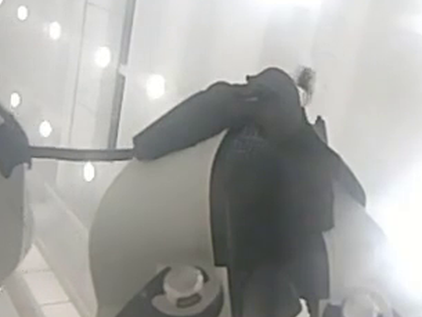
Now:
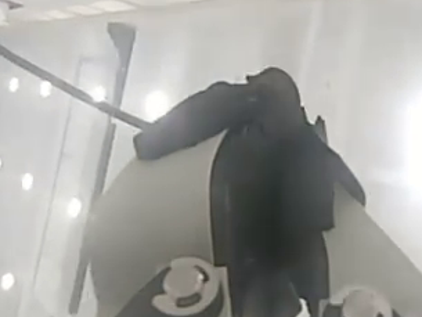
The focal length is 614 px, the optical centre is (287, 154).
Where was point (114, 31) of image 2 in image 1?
out of view
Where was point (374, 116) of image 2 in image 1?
out of view
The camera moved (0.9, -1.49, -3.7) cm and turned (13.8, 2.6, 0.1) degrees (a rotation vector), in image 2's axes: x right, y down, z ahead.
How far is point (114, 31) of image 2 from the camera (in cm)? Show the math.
In image 1: out of view, so can't triangulate
Depth by eye ~ 707.6 cm
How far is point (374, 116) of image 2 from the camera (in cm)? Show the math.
In image 1: out of view, so can't triangulate
Depth by eye ~ 508.8 cm
